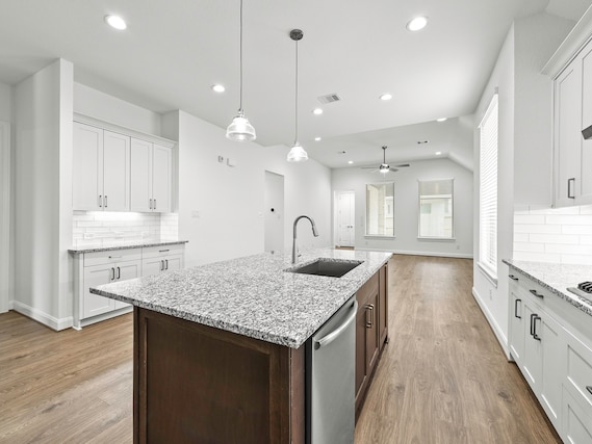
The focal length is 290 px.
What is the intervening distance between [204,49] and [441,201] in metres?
8.59

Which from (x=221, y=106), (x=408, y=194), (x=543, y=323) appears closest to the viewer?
(x=543, y=323)

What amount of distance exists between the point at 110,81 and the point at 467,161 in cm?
802

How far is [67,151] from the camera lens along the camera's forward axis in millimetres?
3022

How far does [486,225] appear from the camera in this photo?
3.81 m

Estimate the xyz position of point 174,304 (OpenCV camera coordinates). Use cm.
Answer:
(-50, 33, 114)

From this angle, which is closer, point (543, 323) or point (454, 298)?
point (543, 323)

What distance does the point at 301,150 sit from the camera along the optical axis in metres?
3.04

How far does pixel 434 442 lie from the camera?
162cm

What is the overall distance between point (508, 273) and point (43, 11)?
4.51 m

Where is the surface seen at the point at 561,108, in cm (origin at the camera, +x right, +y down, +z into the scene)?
(199, -85, 228)

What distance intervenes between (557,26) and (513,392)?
9.36ft

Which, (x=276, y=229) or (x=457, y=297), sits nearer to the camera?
(x=457, y=297)

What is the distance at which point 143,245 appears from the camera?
3.57m

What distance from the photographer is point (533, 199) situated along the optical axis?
97.2 inches

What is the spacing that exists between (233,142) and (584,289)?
5195 mm

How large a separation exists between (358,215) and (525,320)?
8.53m

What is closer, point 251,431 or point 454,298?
point 251,431

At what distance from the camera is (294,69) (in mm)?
3244

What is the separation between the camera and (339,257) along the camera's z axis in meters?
2.50

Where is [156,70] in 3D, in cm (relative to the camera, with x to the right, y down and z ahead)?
(-161, -175, 324)

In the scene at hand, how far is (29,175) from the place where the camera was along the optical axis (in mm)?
3296

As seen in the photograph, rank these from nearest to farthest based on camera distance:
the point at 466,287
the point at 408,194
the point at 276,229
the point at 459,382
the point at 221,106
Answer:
the point at 459,382 → the point at 221,106 → the point at 466,287 → the point at 276,229 → the point at 408,194
